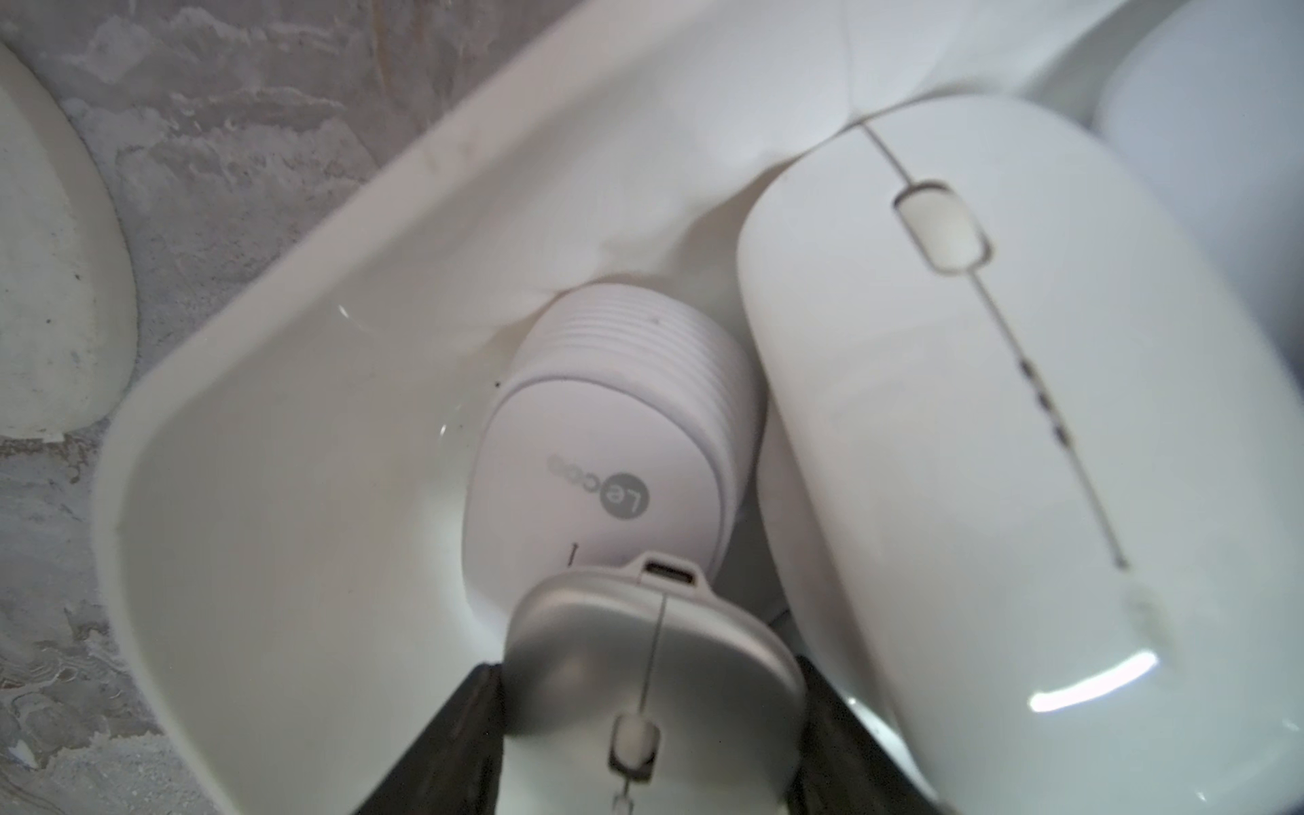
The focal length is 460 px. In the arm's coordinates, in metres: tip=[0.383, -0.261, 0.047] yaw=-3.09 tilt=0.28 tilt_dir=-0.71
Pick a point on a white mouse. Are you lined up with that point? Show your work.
White mouse: at (1039, 403)
Where the gripper would land: (641, 675)
Gap right in the picture ~ 0.055 m
Gap up in the picture ~ 0.060 m
Picture right, in the arm's axes = (cos(yaw), sin(yaw)) = (cos(-3.09), sin(-3.09)) = (-0.999, -0.052)
Picture up, in the arm's axes = (-sin(yaw), cos(yaw)) = (0.052, -0.999)
Move = gap right * picture right + gap up * picture up = 0.055 * (-0.999, -0.052) + 0.060 * (0.052, -0.999) = (-0.052, -0.063) m
Target = tip + move = (0.383, -0.261) + (-0.052, -0.063) = (0.331, -0.324) m
Distance to move = sqrt((-0.052)**2 + (-0.063)**2) = 0.082 m
Lined up (within 0.02 m)? 0.082 >= 0.02, so no
